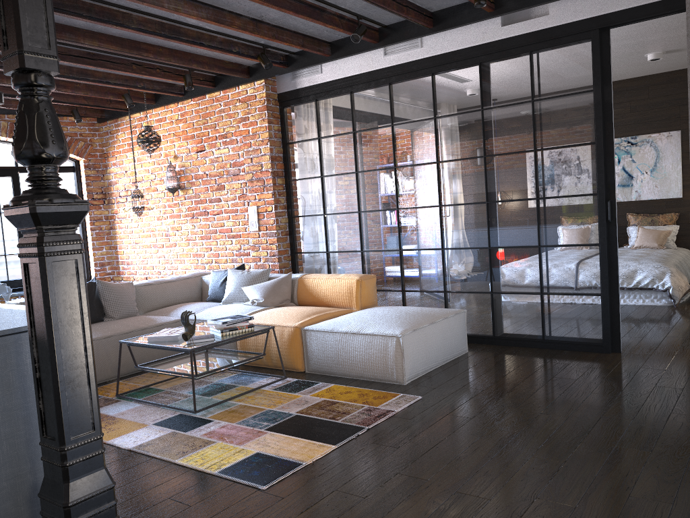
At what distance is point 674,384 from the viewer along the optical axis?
363 centimetres

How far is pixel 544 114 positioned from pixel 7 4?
3.75 m

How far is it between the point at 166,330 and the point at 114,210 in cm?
401

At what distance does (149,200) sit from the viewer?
7.25 meters

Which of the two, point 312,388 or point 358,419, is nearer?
point 358,419

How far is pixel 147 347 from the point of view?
4.01 metres

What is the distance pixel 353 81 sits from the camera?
18.2 ft

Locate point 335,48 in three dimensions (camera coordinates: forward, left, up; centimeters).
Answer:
(535, 8, 192)

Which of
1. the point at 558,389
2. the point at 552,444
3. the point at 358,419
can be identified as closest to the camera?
the point at 552,444

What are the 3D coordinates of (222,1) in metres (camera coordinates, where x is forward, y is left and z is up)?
(4.22, 0.86, 1.85)

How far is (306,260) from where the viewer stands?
6136mm

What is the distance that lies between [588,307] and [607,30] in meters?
2.02

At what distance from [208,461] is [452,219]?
9.93 ft

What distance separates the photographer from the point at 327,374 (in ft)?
14.5

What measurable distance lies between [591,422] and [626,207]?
590 cm

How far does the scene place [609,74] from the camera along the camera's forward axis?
14.1ft

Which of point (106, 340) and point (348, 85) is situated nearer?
point (106, 340)

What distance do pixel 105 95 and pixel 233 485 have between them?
201 inches

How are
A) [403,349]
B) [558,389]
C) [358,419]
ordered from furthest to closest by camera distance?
[403,349] → [558,389] → [358,419]

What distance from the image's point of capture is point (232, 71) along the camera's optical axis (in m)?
5.81

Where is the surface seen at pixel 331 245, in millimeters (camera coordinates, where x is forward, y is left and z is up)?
(5926, 130, 169)

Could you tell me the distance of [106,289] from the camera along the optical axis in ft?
17.1

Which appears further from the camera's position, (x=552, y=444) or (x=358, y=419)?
(x=358, y=419)
